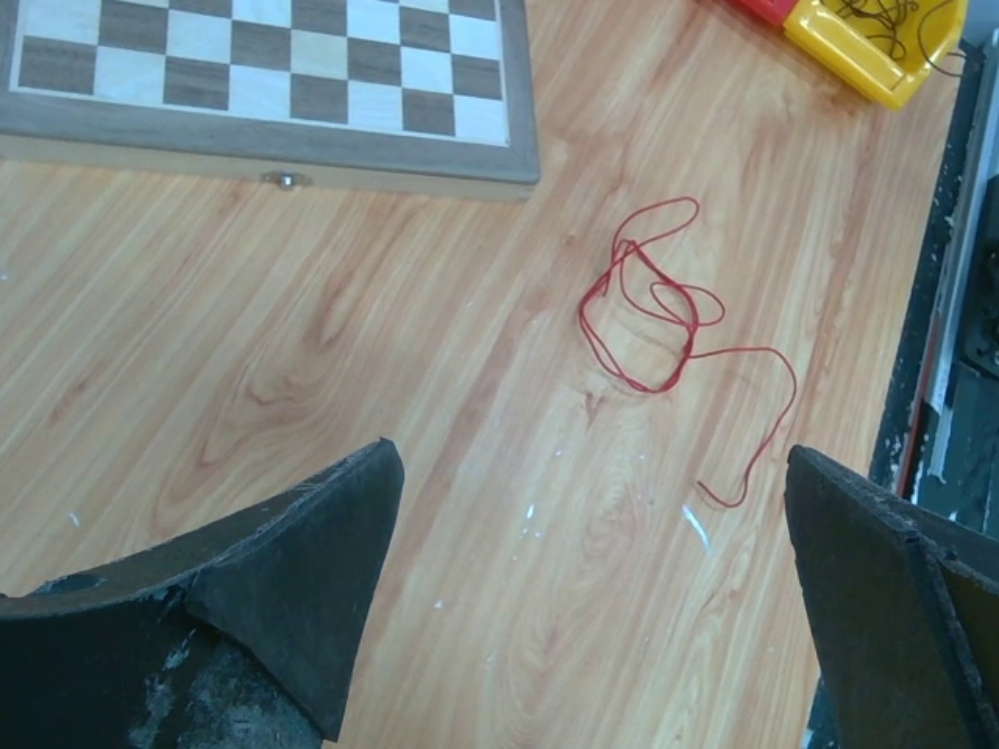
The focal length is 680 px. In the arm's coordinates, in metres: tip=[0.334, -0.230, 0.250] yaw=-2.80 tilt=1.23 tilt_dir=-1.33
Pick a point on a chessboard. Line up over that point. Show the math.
Chessboard: pixel (378, 86)
Spot straight below the gripper: (462, 545)
Error right in the picture ≈ -0.073 m
Error up in the picture ≈ 0.260 m
Picture right, in the arm's axes = (cos(yaw), sin(yaw)) = (cos(-2.80), sin(-2.80)) = (-0.942, -0.335)
Picture up, in the arm's axes = (-sin(yaw), cos(yaw)) = (0.335, -0.942)
Move = error right * picture right + error up * picture up = -0.073 * (-0.942, -0.335) + 0.260 * (0.335, -0.942) = (0.156, -0.220) m
Target = tip + move = (0.334, -0.230) + (0.156, -0.220) = (0.490, -0.450) m
Distance to move = sqrt(0.156^2 + (-0.220)^2) = 0.270 m
Lined up to begin with (within 0.02 m)? 0.270 >= 0.02, so no
